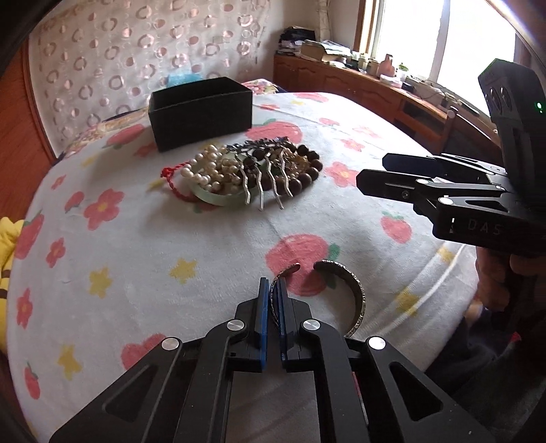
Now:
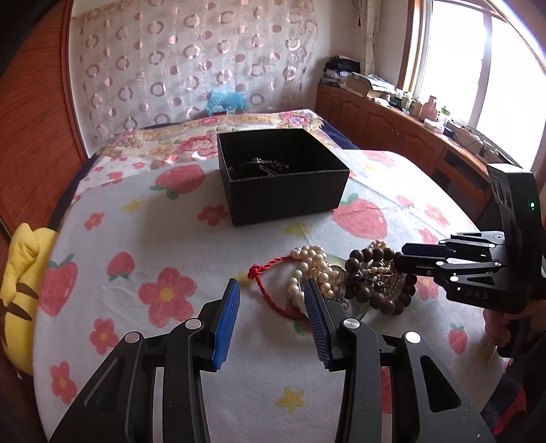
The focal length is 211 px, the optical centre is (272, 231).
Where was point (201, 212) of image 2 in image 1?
[137, 151]
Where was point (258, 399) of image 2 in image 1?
[154, 271]
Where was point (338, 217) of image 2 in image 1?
[251, 134]
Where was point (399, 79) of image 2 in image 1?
[354, 42]
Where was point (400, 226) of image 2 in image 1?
[317, 136]
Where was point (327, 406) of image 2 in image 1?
[220, 277]
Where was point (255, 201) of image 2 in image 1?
[170, 127]
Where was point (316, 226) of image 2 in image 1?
[228, 141]
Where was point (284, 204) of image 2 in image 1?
[197, 126]
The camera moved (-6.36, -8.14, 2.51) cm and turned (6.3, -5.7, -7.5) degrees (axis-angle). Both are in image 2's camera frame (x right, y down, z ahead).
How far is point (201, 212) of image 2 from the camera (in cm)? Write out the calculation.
In image 1: (137, 151)
Lens distortion: too large to triangulate
Depth by eye ≈ 22.6 cm
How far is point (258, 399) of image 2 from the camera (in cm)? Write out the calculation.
In image 1: (154, 271)
Lens distortion: too large to triangulate
Depth by eye ≈ 10.8 cm
